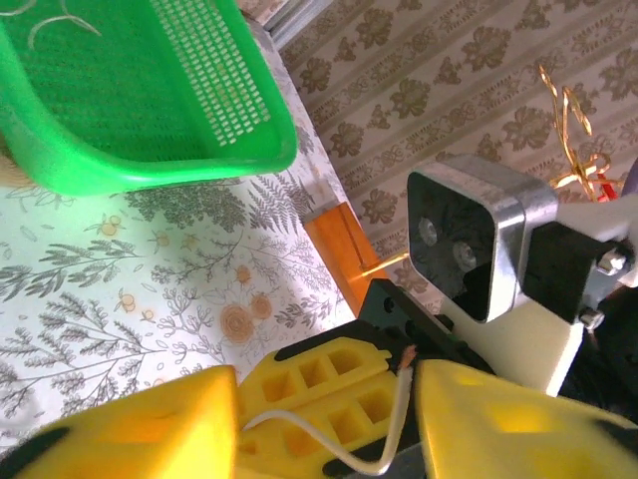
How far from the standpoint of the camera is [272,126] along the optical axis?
412mm

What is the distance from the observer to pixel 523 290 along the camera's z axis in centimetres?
10.8

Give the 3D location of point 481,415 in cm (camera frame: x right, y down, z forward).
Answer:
(2.7, 3.0, 6.6)

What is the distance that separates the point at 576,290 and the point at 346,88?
0.687m

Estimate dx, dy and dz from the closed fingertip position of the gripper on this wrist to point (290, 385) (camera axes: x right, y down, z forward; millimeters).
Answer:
(-12, 13, 31)

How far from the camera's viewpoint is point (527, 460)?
0.056 meters

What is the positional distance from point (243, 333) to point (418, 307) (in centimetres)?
25.2

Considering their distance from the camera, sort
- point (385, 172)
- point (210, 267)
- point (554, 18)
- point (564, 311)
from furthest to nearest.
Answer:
1. point (385, 172)
2. point (554, 18)
3. point (210, 267)
4. point (564, 311)

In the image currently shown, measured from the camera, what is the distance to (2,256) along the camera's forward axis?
0.248m

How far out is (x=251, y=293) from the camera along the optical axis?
407mm

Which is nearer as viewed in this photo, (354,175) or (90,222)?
(90,222)

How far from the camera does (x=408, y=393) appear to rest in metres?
0.116

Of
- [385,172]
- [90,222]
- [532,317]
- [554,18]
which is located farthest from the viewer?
[385,172]

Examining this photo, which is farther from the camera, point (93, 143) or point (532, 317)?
point (93, 143)

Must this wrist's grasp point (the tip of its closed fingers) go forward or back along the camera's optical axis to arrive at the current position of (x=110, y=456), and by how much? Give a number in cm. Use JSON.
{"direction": "back", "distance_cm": 3.4}

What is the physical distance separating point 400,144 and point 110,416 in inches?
26.47

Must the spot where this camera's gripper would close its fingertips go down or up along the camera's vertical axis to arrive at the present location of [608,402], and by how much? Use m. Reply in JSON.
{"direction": "down", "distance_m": 0.031}

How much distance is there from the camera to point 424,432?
0.092 meters

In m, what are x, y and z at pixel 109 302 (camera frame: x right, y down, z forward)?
(-0.160, 0.047, 0.289)

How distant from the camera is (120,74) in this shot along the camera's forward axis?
0.380 metres

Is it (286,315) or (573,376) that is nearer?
(573,376)

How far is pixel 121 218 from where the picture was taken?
1.065 ft

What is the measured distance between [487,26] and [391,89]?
0.564ft

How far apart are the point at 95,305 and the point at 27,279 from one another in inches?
1.78

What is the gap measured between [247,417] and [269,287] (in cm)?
32.0

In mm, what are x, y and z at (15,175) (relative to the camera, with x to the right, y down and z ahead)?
(-219, -46, 274)

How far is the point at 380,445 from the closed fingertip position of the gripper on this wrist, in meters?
0.028
